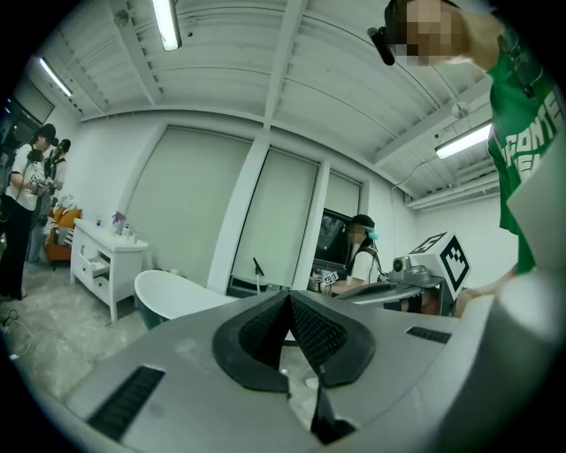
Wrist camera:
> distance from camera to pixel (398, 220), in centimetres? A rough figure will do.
The camera is 200 centimetres from pixel (398, 220).
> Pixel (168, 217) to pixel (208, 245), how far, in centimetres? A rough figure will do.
Close to 67 centimetres.
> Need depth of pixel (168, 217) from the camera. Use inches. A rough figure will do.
About 55 inches from the camera.
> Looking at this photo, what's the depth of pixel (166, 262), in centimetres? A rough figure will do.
Close to 133 centimetres.
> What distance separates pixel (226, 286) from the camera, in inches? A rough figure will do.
It's roughly 53 inches from the lens.
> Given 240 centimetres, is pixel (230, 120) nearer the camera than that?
yes
